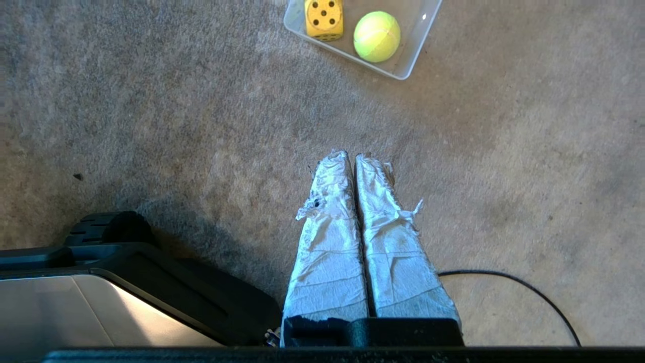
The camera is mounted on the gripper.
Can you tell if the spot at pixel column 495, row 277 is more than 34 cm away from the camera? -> Yes.
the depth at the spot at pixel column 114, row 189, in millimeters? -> 549 mm.
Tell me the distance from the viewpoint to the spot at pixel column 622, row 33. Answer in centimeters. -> 49.5 cm.
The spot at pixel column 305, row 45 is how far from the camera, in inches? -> 19.7 in.
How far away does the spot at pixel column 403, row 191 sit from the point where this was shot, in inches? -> 21.3 in.
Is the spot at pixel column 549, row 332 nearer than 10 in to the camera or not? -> No.
